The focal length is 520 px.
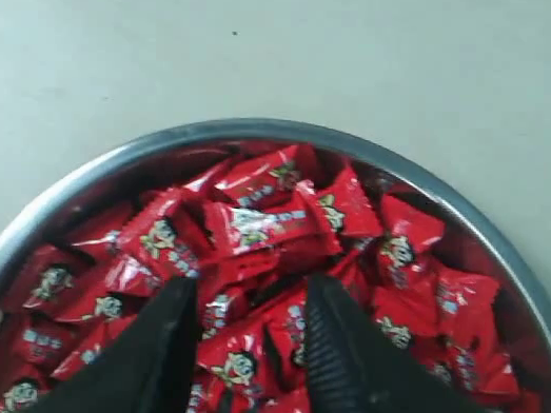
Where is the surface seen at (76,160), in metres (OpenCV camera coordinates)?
(-0.087, -0.020, 0.223)

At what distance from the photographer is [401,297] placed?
0.214m

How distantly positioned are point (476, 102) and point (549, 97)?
33mm

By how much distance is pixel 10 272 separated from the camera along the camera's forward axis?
7.37 inches

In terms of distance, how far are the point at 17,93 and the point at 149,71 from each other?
0.058 metres

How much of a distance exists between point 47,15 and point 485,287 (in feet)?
0.708

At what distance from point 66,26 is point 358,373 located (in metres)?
0.209

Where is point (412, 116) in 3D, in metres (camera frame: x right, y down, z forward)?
(0.061, -0.040, 0.233)

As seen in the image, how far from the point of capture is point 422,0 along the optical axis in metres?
0.237

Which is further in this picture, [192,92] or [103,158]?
[192,92]

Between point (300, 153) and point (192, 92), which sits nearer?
point (300, 153)

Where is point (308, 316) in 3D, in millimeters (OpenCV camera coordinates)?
(7, 24, 114)

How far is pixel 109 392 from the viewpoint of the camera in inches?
2.84

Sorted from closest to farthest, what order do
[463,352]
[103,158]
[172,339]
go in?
[172,339]
[103,158]
[463,352]

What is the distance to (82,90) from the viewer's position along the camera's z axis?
22.5 cm

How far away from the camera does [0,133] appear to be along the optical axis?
8.73 inches

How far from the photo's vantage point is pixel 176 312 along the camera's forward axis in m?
0.096

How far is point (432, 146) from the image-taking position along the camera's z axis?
233 millimetres

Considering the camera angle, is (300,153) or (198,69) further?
(198,69)

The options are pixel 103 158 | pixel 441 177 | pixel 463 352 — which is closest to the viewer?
pixel 103 158

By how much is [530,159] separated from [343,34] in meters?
0.100

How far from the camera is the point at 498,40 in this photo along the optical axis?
23.8cm

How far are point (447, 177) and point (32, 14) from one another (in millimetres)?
199
